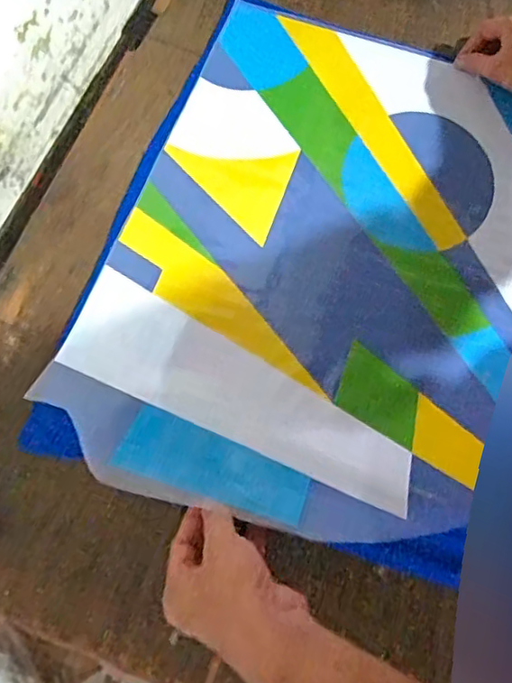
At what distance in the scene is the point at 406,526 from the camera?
0.504 meters

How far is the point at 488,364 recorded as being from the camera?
532 mm

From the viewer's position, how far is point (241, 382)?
557 mm

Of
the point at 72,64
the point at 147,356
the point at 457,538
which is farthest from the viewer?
the point at 72,64

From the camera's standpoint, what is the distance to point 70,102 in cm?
66.9

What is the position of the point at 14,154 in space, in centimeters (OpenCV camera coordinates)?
(-25.6, -20.5, 63.0)

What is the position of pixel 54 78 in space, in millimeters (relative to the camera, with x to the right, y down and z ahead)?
(-222, -292, 619)

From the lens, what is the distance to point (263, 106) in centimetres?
60.0

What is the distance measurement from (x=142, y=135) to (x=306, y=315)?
27.5 cm

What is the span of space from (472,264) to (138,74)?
0.427 m

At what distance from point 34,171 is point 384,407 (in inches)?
18.18

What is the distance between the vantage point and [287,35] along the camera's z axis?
0.611m

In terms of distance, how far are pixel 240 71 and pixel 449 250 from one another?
310 millimetres

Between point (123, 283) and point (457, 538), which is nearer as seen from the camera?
point (457, 538)

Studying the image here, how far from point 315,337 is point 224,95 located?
0.291 metres

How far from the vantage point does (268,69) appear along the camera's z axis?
0.603m

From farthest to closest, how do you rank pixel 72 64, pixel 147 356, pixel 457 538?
pixel 72 64 → pixel 147 356 → pixel 457 538

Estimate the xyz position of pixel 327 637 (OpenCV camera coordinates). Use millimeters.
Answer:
(50, 177, 411)

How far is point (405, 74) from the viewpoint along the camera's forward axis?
58.6 cm

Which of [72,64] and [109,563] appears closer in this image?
[109,563]

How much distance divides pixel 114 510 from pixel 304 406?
0.179 metres

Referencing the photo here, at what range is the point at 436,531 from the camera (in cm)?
50.2

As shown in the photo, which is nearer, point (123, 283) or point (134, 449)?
point (134, 449)
